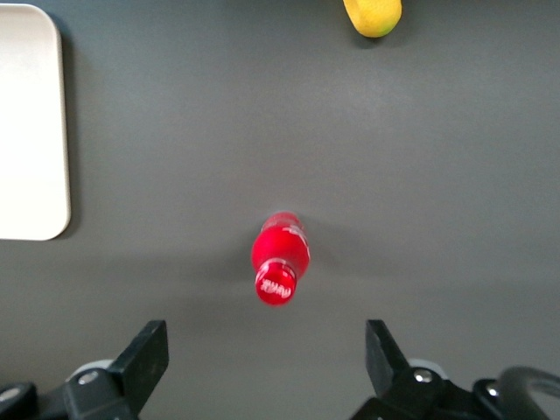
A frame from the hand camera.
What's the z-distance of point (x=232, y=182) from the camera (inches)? 15.4
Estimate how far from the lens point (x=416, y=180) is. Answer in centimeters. 38.6
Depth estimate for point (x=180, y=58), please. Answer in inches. 14.9
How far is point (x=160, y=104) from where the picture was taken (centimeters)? 38.4
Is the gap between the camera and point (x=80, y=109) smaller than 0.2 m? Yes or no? no
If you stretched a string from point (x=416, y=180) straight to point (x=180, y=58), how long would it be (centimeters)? 30.2
